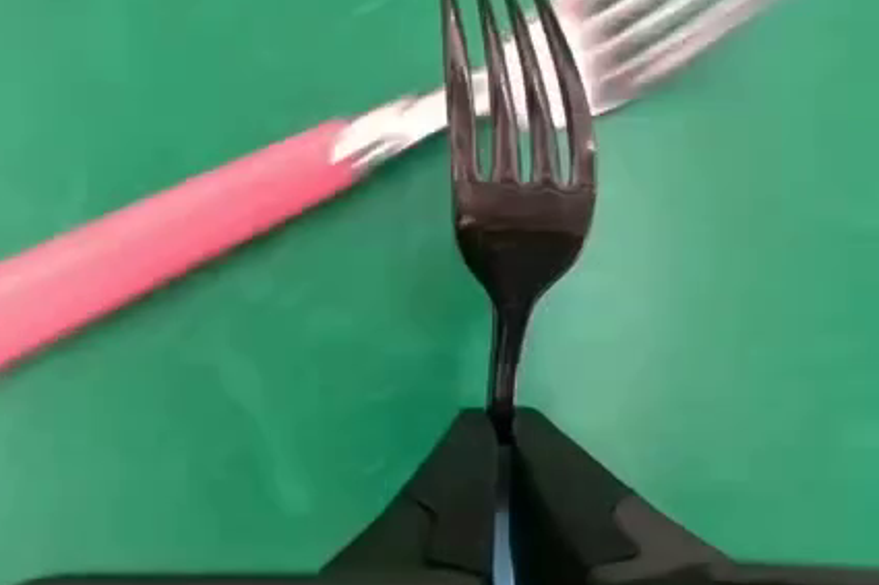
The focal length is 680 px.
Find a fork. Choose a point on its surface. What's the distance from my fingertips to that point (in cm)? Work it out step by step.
Where the fingertips would meet: pixel (496, 439), depth: about 10.9 cm
Fork: pixel (522, 218), depth: about 10.6 cm
Ahead = object depth - fingertip depth = 10.6 - 10.9 = -0.3 cm
Right of the fingertips: about 0.4 cm
Down from the fingertips: about -3.5 cm
Total distance = sqrt(ahead^2 + right^2 + down^2) = sqrt((-0.3)^2 + 0.4^2 + (-3.5)^2) = 3.5 cm
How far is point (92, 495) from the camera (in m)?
0.14
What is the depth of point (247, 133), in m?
0.15
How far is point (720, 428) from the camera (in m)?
0.14
